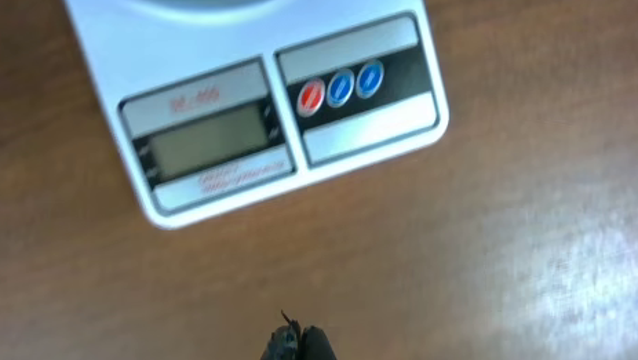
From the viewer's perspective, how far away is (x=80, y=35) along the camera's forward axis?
0.636 ft

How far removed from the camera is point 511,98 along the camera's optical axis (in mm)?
239

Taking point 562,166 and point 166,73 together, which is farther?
point 562,166

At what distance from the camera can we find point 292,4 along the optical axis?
0.663 feet

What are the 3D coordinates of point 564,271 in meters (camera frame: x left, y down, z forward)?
(-0.135, 0.050, 0.246)

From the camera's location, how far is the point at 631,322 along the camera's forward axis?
9.93 inches

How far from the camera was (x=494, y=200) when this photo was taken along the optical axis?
240 millimetres

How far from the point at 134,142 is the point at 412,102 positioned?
131mm

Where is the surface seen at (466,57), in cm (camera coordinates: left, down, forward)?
(-7.6, -6.4, 23.5)

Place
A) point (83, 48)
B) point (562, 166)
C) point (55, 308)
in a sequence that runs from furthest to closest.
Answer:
1. point (562, 166)
2. point (55, 308)
3. point (83, 48)

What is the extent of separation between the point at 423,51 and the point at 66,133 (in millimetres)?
176

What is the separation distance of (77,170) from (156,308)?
3.11 inches

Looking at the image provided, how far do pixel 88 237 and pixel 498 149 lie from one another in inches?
8.46

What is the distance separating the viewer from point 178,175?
206mm

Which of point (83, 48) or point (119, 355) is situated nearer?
point (83, 48)

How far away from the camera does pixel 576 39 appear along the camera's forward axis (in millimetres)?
241

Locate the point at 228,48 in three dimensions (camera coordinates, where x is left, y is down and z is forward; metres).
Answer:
(0.041, -0.058, 0.200)

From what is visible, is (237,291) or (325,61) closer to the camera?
(325,61)

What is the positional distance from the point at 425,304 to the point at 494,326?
0.041 metres

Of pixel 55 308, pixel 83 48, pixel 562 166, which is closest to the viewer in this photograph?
pixel 83 48

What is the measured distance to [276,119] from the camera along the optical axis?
0.208 metres

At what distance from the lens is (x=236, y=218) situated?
226 millimetres

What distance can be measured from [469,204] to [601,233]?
0.257ft
